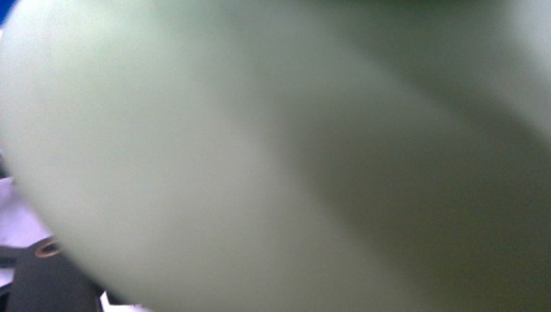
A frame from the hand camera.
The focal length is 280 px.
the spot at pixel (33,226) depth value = 296 mm
